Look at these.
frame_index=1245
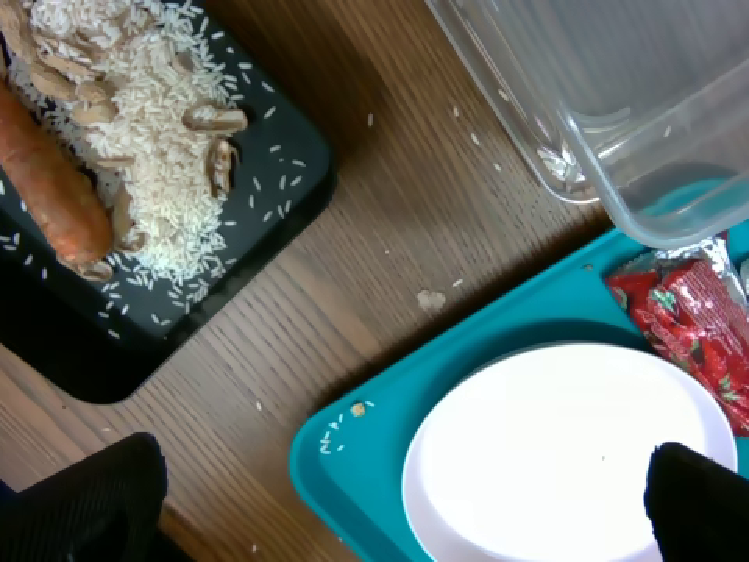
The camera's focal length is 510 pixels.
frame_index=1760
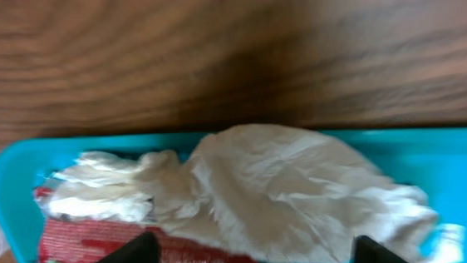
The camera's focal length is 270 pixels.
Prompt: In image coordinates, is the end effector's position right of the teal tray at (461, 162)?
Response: No.

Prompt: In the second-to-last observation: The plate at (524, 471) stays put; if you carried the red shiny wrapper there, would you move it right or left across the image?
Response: Left.

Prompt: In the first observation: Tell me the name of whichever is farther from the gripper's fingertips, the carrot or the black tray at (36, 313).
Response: The black tray.

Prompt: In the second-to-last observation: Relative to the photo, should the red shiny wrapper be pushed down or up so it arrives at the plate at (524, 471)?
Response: Down.

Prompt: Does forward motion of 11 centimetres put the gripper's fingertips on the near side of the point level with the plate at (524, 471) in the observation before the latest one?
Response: Yes.

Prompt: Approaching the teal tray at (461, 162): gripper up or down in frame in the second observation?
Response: Up.

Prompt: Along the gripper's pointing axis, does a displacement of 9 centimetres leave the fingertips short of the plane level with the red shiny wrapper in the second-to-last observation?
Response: Yes.

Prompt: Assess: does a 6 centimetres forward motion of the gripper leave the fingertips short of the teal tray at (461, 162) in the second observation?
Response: No.

